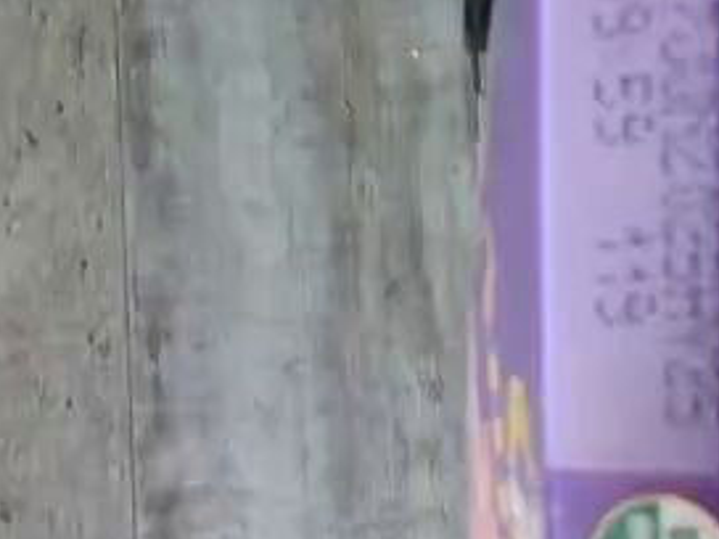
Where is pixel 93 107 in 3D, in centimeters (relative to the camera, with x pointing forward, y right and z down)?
(38.8, -6.5, -4.0)

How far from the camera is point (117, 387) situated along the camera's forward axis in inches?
15.14

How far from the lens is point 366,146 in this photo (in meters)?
0.386

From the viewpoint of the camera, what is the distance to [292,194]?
386 mm

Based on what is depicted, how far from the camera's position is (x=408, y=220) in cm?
38.5

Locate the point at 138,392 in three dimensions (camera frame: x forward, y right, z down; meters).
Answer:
(0.384, -0.053, 0.029)

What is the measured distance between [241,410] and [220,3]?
9.9cm

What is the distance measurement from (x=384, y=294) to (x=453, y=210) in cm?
2.6

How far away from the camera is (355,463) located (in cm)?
38.3

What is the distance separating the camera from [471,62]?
15.09 inches

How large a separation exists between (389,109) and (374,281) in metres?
0.042

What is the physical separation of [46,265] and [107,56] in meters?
0.053

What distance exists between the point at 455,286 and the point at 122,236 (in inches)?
3.21

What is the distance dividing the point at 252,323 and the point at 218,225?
0.025m

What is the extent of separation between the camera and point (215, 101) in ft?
1.269

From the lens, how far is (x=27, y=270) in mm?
386

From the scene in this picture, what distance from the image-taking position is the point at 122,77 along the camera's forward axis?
0.388 meters

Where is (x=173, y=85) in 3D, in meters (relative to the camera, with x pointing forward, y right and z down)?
(0.387, -0.045, -0.045)
